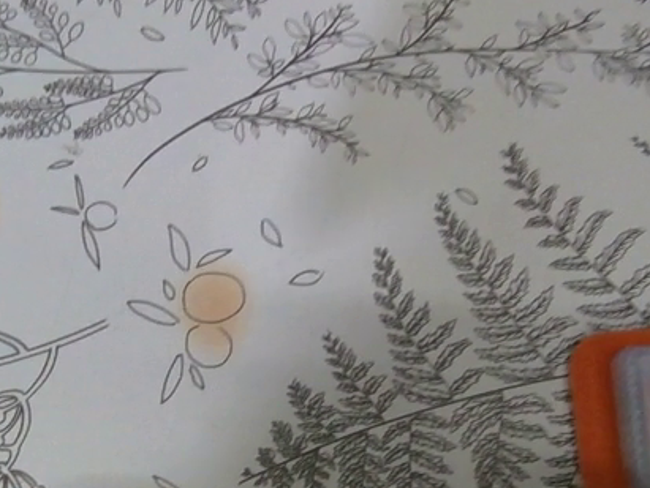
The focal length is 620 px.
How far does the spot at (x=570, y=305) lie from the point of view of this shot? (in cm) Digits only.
12.7
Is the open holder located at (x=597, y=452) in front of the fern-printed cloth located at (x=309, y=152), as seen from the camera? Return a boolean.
True
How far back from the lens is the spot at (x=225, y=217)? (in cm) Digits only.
13.4
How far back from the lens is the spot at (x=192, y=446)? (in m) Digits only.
0.120
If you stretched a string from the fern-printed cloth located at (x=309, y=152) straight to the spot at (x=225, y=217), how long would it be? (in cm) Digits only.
2.3
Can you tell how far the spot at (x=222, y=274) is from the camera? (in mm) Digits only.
130
